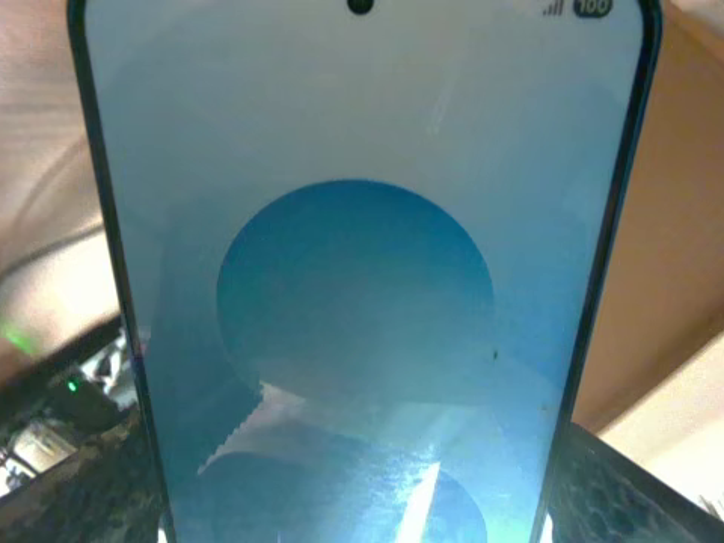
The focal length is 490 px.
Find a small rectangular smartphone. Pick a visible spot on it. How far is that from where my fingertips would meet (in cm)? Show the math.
Where the fingertips would meet: pixel (363, 446), depth ≈ 9.5 cm
Small rectangular smartphone: pixel (362, 151), depth ≈ 7.1 cm
Ahead = object depth − fingertip depth = 7.1 − 9.5 = -2.4 cm
Right of the fingertips ≈ 0.0 cm
Down from the fingertips ≈ -5.1 cm
Total distance = √(ahead² + right² + down²) = √((-2.4)² + 0.0² + (-5.1)²) = 5.6 cm
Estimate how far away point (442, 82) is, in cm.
6.8
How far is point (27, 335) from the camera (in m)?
0.444
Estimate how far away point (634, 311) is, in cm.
89.7
